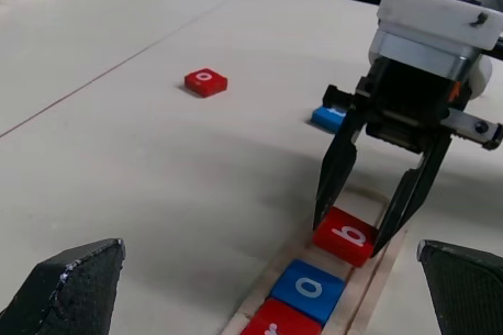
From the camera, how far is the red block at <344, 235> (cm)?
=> Approx. 23.3 centimetres
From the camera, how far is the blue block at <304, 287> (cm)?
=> Approx. 22.7 centimetres
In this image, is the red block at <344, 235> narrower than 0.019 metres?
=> No
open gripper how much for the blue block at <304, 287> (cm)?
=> Approx. 3.1 centimetres
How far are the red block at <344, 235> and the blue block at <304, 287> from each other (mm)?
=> Approx. 36 millimetres
